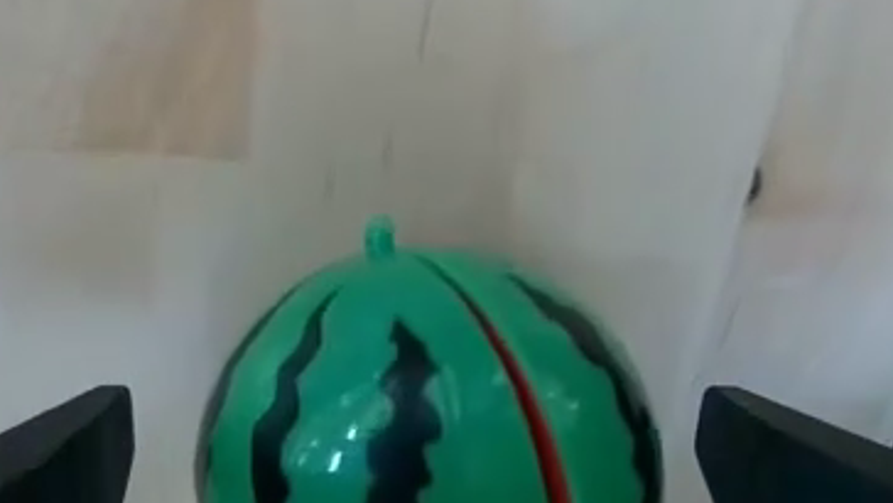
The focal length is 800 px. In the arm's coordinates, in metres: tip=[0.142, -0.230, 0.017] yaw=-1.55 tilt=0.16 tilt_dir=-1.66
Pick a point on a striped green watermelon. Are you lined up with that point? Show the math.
Striped green watermelon: pixel (425, 482)
Going straight down, the gripper lands at: (435, 427)
Offset right in the picture: about -0.006 m
Offset up in the picture: about 0.003 m
Picture right, in the arm's axes = (cos(yaw), sin(yaw)) = (cos(-1.55), sin(-1.55)) = (0.021, -1.000)
Picture up, in the arm's axes = (-sin(yaw), cos(yaw)) = (1.000, 0.021)
Move = offset right * picture right + offset up * picture up = -0.006 * (0.021, -1.000) + 0.003 * (1.000, 0.021) = (0.003, 0.006) m
New position = tip + move = (0.142, -0.230) + (0.003, 0.006) = (0.145, -0.224) m
Length of the move = sqrt(0.003^2 + 0.006^2) = 0.007 m
Lined up (within 0.02 m)? 0.007 < 0.02, so yes
